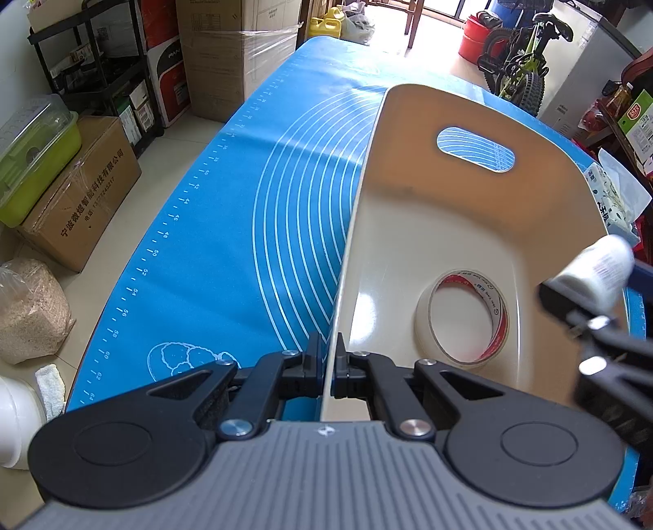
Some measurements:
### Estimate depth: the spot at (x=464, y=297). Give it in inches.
9.9

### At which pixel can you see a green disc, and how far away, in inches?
not in the image

